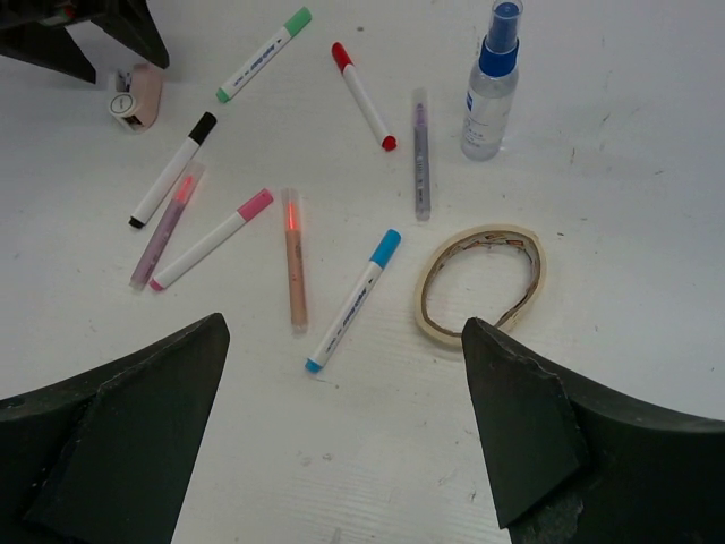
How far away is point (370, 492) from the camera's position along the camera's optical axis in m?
0.297

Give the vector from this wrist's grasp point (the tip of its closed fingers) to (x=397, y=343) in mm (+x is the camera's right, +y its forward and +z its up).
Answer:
(31, 175, -31)

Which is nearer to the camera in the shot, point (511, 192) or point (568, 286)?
point (568, 286)

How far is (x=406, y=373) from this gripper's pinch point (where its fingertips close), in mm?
179

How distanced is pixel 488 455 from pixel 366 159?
0.964 feet

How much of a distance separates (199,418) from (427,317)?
207 mm

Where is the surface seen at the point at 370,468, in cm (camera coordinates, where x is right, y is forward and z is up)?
(0.6, 30.2, -12.9)

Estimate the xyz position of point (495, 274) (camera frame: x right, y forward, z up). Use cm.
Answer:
(9.9, 32.9, 0.3)

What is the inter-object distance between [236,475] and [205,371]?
0.709ft

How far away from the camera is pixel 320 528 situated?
0.295 m

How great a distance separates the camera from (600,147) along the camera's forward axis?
0.348 meters

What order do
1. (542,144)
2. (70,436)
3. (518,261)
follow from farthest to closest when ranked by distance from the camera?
(542,144) → (518,261) → (70,436)

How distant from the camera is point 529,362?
4.05 inches

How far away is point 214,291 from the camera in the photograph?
356mm

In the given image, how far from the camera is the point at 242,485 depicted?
309 millimetres

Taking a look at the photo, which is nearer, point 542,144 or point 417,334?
point 417,334

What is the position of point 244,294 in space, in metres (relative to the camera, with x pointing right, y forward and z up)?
(-0.094, 0.352, -0.012)

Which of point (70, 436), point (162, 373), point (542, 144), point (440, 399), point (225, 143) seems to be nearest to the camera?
point (70, 436)

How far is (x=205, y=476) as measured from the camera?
0.315 meters

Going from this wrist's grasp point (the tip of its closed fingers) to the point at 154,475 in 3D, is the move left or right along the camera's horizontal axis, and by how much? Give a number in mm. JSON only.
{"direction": "left", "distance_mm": 41}

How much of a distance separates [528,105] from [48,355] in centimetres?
44.7

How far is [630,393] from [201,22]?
50.6 centimetres

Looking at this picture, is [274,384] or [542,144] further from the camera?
[542,144]

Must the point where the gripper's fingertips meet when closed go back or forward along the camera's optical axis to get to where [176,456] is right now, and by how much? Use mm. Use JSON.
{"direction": "back", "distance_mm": 38}

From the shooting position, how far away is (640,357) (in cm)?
29.9

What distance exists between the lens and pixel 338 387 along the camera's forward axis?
1.052ft

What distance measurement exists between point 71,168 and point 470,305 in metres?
0.384
